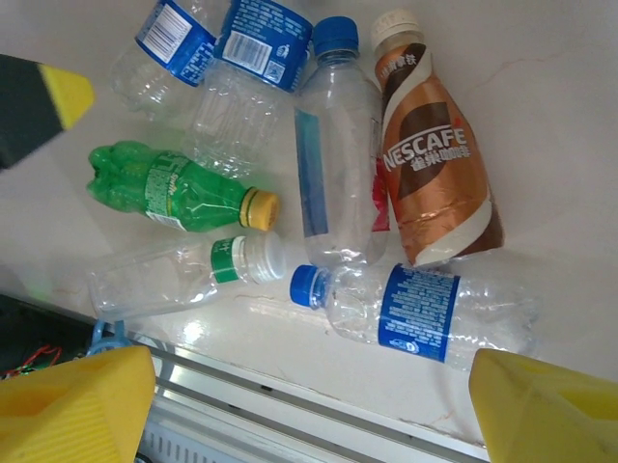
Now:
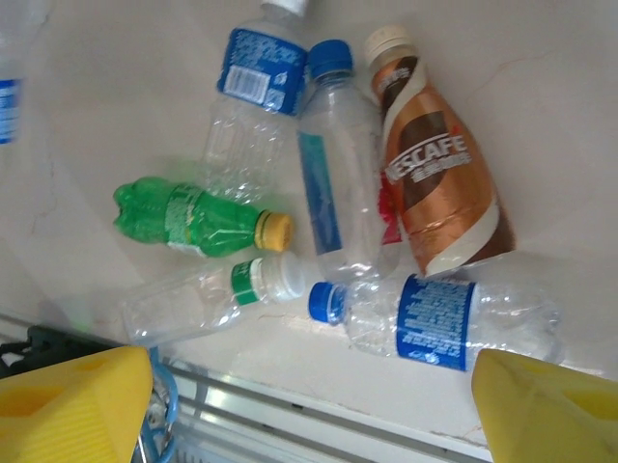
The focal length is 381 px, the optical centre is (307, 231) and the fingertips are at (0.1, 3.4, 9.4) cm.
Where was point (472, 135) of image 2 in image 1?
[472, 130]
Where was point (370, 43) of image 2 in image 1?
[378, 25]
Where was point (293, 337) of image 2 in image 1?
[268, 318]
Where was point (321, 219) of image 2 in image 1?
[311, 201]
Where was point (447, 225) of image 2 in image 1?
[441, 216]
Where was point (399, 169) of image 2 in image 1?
[398, 156]
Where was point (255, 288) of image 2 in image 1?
[235, 267]
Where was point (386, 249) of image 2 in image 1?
[375, 236]
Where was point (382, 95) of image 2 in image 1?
[386, 81]
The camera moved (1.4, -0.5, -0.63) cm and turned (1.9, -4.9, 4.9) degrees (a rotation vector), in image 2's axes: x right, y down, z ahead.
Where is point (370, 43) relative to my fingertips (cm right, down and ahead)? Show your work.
In image 1: (378, 25)
Lens distortion: small
Without the rotation = (378, 25) rotated by (-1.9, 4.9, -4.9) degrees = (393, 31)
Parallax in x = 393 - 370 = 23 px
Pixels from centre = 393 - 307 = 86 px
Depth = (focal length * move right - pixels from centre * move ahead) / parallax = (381 * 1.4 - 86 * (-0.63)) / 23 = (533.4 - (-54.18)) / 23 = 587.58 / 23 = 25.5 cm
Right of the camera = (x - centre x) * depth / focal length = (370 - 307) * 25.5 / 381 = 4.2 cm
Down from the camera = (y - centre y) * depth / focal length = (43 - 231) * 25.5 / 381 = -12.6 cm
From the fingertips = (right, down, depth) - fingertips = (4.2, -12.6, 25.5) - (0.1, 3.4, 9.4) = (4.1, -16.0, 16.1) cm
Would closing now pinch that exact spot? no
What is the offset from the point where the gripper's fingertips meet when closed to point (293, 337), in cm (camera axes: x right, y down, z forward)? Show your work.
In image 1: (268, 318)
Lens distortion: small
Without the rotation = (268, 318) rotated by (-1.9, 4.9, -4.9) degrees = (309, 333)
Parallax in x = 309 - 293 = 16 px
Pixels from centre = 309 - 307 = 2 px
Depth = (focal length * move right - pixels from centre * move ahead) / parallax = (381 * 1.4 - 2 * (-0.63)) / 16 = (533.4 - (-1.26)) / 16 = 534.66 / 16 = 33.4 cm
Right of the camera = (x - centre x) * depth / focal length = (293 - 307) * 33.4 / 381 = -1.2 cm
Down from the camera = (y - centre y) * depth / focal length = (337 - 231) * 33.4 / 381 = 9.3 cm
From the fingertips = (right, down, depth) - fingertips = (-1.2, 9.3, 33.4) - (0.1, 3.4, 9.4) = (-1.3, 5.9, 24.0) cm
Would closing now pinch that exact spot? no
